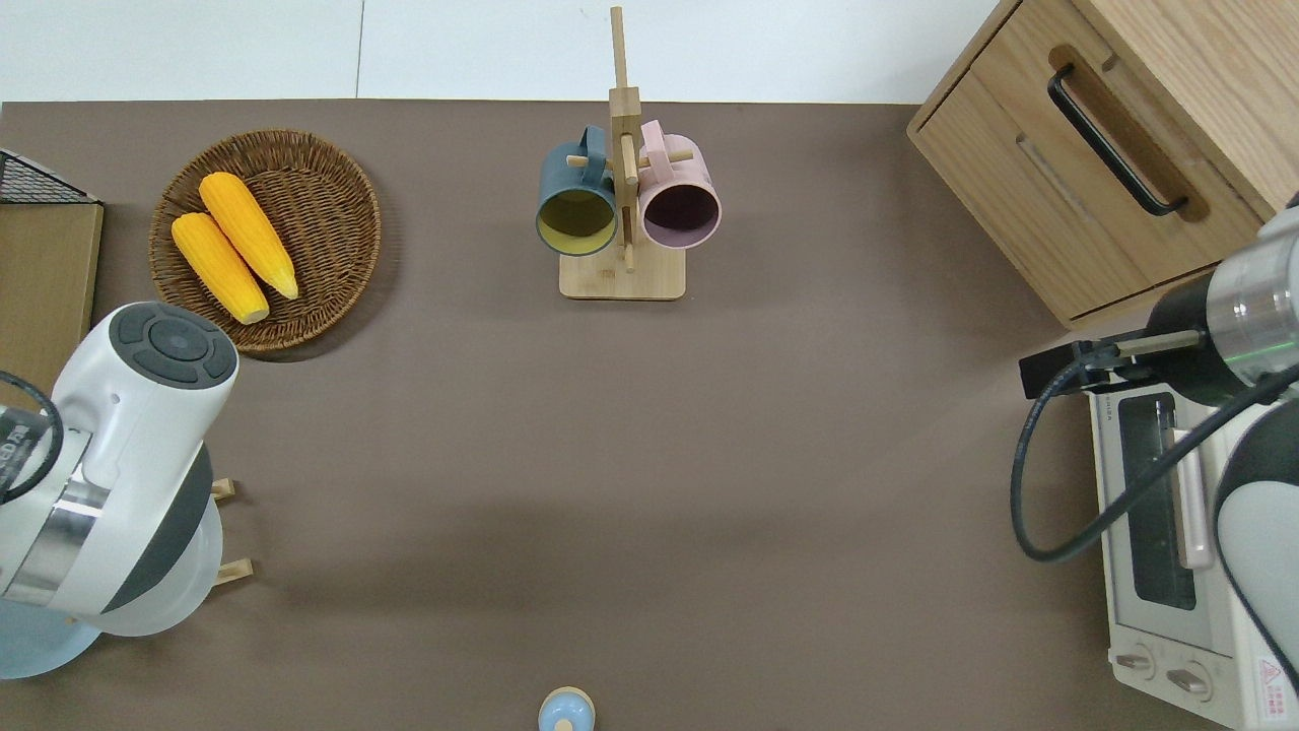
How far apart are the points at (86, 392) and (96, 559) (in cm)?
9.7
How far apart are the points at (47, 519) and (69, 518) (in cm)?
0.9
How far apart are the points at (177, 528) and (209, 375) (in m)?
0.090
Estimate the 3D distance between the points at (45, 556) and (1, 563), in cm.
1.7
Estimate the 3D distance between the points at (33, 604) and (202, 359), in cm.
15.1
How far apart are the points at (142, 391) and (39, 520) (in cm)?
7.8
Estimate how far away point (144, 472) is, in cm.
39.3
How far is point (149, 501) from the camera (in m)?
0.393
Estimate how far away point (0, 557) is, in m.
0.353
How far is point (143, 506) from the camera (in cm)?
39.0
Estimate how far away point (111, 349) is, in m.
0.392
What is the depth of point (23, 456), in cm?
36.2
